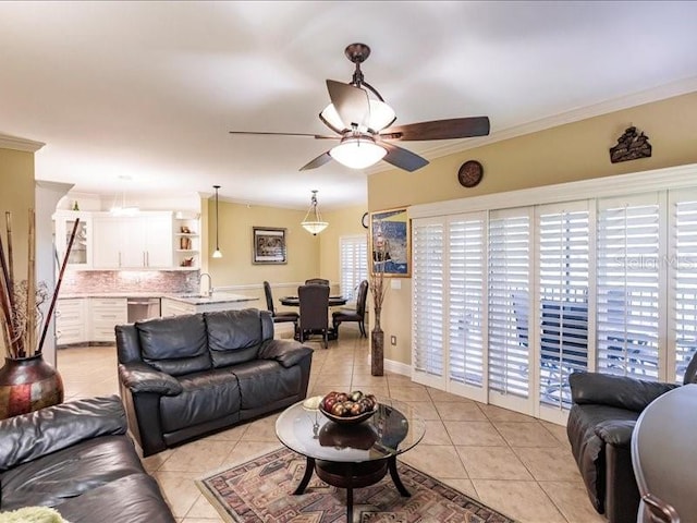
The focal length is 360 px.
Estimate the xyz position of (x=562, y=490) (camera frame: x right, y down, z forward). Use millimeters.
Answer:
(1348, 1444, 2264)

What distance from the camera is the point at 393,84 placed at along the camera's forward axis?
2.54 m

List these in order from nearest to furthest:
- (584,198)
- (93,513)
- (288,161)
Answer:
1. (93,513)
2. (584,198)
3. (288,161)

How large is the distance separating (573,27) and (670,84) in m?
1.24

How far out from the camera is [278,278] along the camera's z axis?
7.89m

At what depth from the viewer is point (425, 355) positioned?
4.18m

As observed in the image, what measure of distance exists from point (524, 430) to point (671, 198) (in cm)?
212

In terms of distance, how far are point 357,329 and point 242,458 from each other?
16.3 ft

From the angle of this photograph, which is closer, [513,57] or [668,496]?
[668,496]

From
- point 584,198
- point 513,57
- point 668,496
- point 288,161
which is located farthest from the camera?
point 288,161

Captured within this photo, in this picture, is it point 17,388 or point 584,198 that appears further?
point 584,198

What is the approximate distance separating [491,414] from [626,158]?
8.09ft

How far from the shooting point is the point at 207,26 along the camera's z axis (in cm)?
190

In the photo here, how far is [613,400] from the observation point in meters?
2.30

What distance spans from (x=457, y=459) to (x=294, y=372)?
165 centimetres

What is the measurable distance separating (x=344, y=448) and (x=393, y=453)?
27 centimetres

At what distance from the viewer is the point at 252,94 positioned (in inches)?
105

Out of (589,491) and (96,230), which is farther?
(96,230)

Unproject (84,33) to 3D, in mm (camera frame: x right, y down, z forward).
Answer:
(-1431, -1236, 1947)

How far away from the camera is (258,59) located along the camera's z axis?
221 centimetres

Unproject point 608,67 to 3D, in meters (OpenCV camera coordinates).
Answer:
(1.69, -1.27, 2.34)

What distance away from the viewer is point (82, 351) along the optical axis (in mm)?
5945

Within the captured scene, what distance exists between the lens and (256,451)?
276cm
